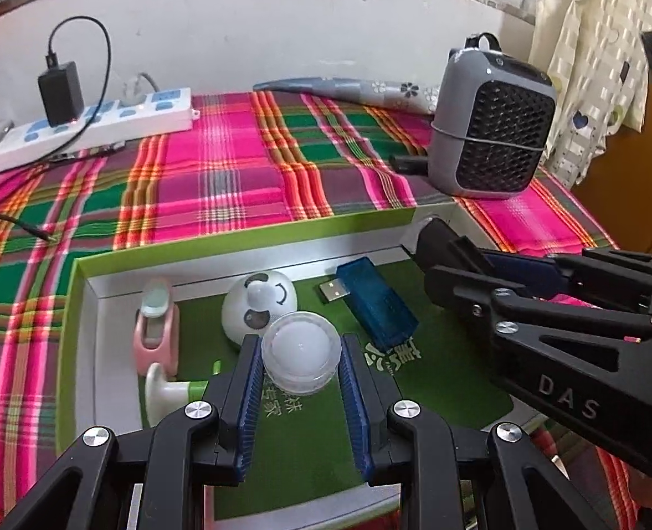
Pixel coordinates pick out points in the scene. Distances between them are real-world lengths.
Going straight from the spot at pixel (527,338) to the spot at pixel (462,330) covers 11.3cm.
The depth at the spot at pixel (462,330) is 18.9cm.
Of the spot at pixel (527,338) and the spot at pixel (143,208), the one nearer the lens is the spot at pixel (527,338).
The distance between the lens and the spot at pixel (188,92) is 33.0cm.
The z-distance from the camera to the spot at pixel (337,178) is 27.1cm.
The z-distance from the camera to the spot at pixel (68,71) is 23.7cm.
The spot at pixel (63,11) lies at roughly 29.7cm from the camera.
